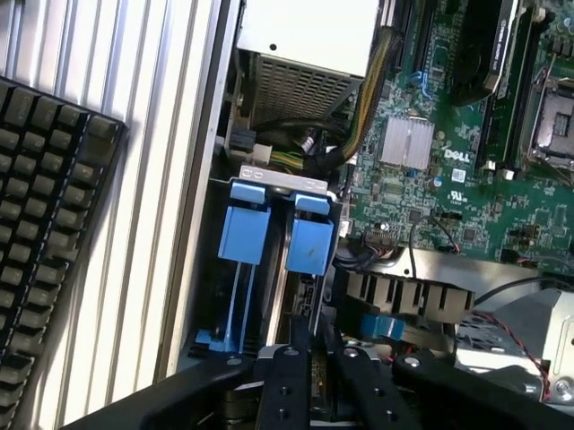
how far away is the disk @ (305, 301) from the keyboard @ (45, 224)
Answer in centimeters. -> approx. 23.2 centimeters
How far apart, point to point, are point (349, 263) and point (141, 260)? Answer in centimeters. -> approx. 19.0 centimeters
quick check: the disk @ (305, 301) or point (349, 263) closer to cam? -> the disk @ (305, 301)
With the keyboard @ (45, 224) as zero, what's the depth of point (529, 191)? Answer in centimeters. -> approx. 5.9 centimeters
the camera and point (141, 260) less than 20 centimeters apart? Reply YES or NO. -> NO
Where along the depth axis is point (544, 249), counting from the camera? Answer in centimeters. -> approx. 34.9 centimeters
